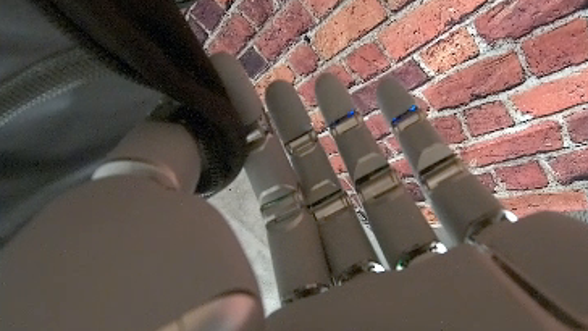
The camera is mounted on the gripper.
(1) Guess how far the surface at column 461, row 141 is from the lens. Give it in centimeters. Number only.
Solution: 71
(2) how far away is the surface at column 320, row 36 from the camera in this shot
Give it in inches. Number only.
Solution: 29
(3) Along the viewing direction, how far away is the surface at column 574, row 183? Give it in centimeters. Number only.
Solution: 62
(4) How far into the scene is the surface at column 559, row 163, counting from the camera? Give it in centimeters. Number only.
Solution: 62
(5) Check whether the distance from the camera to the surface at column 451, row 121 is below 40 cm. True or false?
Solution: false
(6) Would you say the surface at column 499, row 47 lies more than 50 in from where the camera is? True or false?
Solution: false
